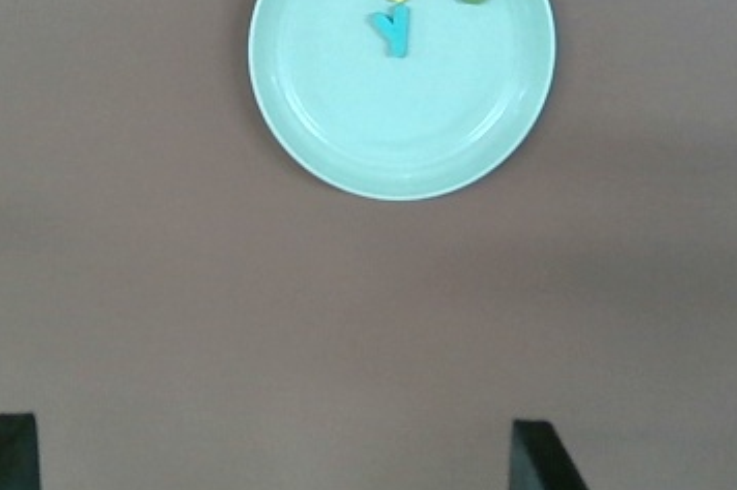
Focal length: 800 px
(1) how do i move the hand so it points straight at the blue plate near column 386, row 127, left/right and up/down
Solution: 5.0 cm right, 2.7 cm up
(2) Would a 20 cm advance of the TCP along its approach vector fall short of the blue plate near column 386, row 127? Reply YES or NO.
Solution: YES
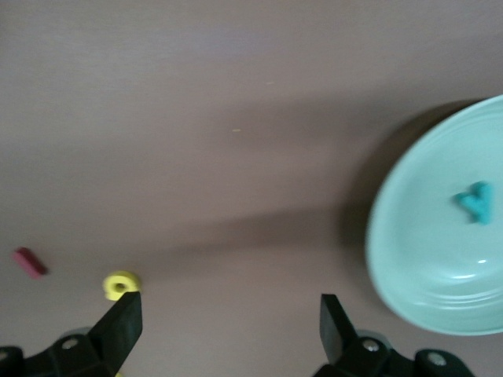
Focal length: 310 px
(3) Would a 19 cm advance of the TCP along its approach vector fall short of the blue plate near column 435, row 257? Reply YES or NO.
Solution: NO
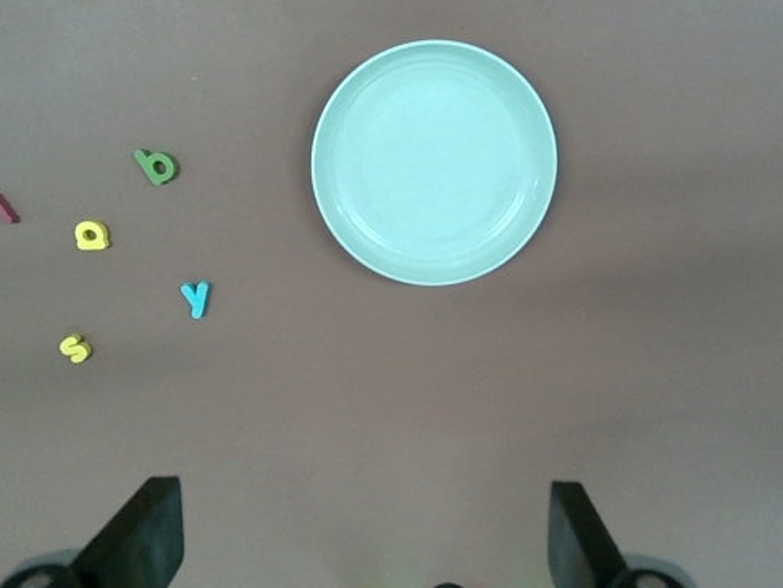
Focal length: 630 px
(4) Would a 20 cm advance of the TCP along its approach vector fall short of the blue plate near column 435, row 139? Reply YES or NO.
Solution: YES
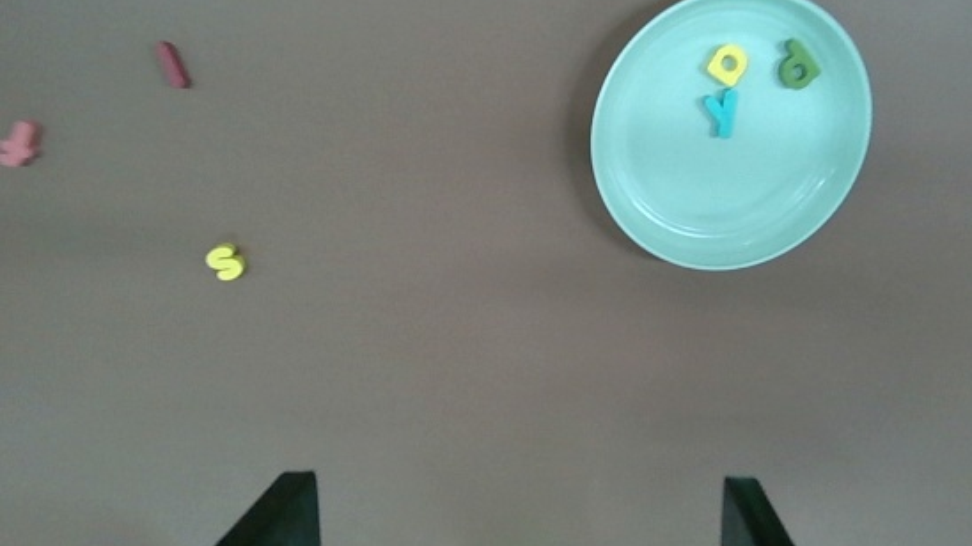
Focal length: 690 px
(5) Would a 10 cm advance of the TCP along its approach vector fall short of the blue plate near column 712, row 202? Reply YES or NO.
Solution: YES
